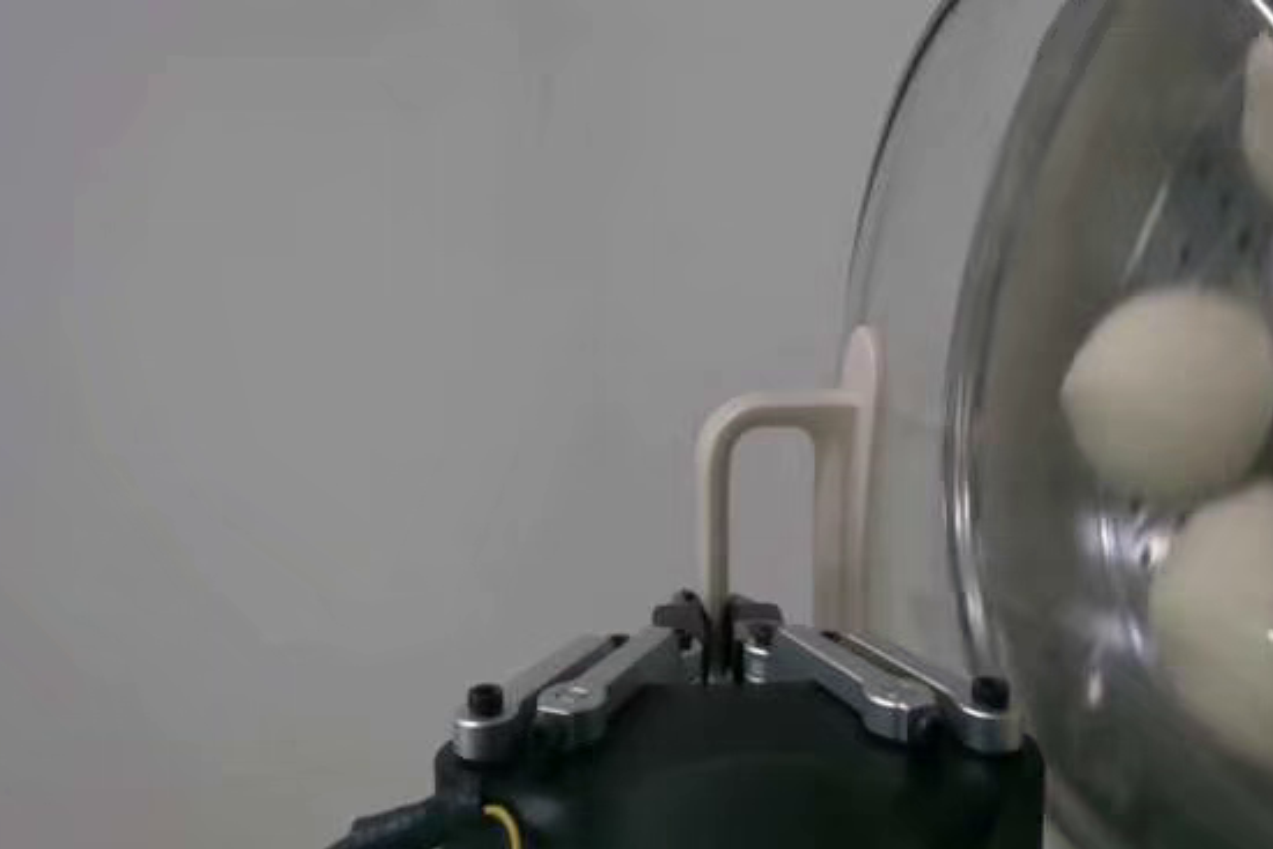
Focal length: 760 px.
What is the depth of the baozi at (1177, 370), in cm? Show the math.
Actual span ≈ 7.6 cm
Edges: (1137, 494), (1204, 292)
Span in the image = sqrt((1204 - 1137)^2 + (494 - 292)^2) = 213 px
Depth = focal length * actual span / span in the image = 760 * 7.6 / 213 = 27.1 cm
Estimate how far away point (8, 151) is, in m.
0.514
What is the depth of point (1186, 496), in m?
0.271
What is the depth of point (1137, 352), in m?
0.270
